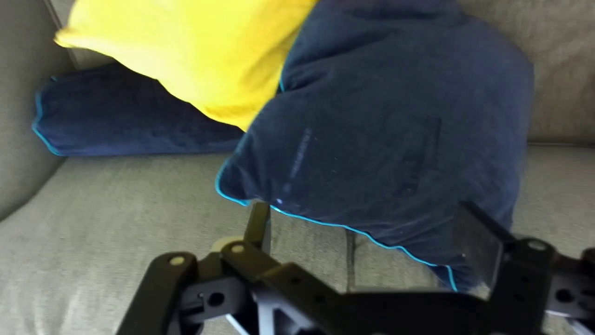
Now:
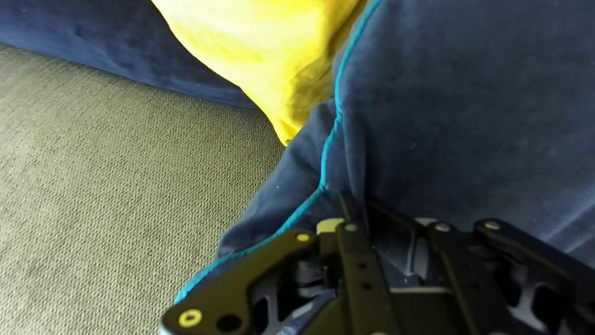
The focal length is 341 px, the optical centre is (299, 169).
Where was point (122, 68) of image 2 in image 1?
[180, 147]
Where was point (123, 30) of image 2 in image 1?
[177, 125]
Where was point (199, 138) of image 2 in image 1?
hidden
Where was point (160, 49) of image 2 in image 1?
[199, 129]
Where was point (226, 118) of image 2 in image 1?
hidden
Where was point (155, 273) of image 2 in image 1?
hidden
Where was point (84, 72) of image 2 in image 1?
[158, 156]
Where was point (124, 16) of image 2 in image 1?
[176, 117]
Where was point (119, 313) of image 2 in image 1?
hidden
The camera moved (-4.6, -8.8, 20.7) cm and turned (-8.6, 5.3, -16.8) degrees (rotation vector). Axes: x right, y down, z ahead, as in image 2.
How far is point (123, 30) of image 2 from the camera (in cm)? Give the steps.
In image 1: (177, 125)
Lens distortion: small
Corrected for the turn = (177, 125) rotated by (8.6, -5.3, 16.8) degrees = (162, 28)
Shift in x = 162 - 123 = 39 px
Pixels from centre = 162 - 299 = -137 px
Depth = (focal length × move right - pixels from centre × move ahead) / shift = (341 × (-4.6) - (-137) × 20.7) / 39 = (-1568.6 - (-2835.9)) / 39 = 1267.3 / 39 = 32.5 cm
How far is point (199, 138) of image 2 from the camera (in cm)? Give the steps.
In image 1: hidden, so can't triangulate
Depth ≈ 36.4 cm
